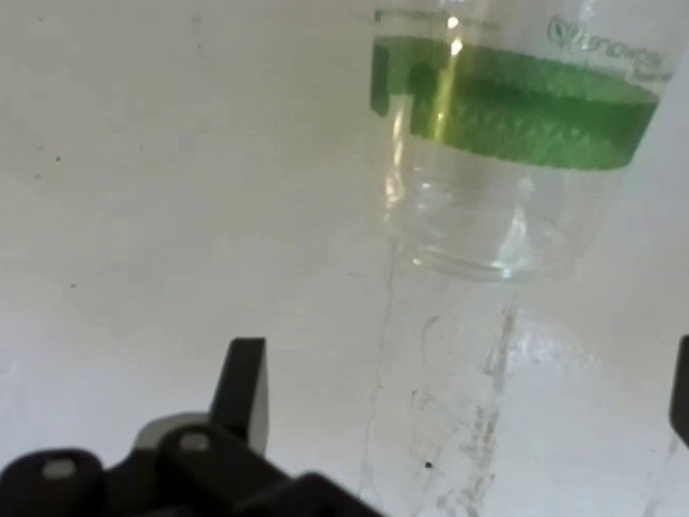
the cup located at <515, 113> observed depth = 16.1cm.
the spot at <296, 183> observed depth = 21.4cm.
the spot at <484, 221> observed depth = 17.7cm.
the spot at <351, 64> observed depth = 20.8cm.
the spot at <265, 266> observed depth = 21.9cm.
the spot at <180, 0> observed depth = 20.1cm.
